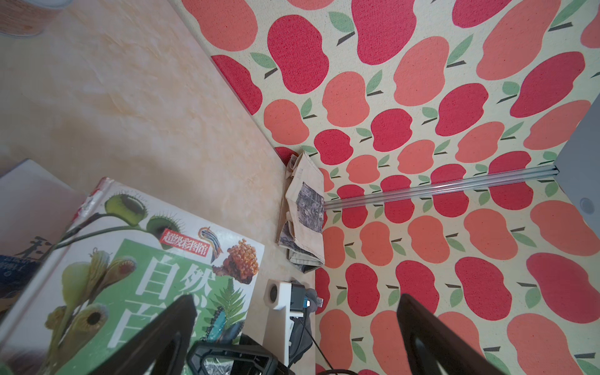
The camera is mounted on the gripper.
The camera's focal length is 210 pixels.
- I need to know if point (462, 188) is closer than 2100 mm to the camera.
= Yes
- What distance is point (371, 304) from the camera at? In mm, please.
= 823
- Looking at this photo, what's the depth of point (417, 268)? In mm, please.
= 820
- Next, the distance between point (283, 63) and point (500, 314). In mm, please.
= 974
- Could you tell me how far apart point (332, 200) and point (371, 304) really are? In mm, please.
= 465
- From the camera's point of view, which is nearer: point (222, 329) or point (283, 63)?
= point (222, 329)
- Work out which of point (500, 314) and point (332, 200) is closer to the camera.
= point (500, 314)
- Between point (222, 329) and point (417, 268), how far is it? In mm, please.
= 841
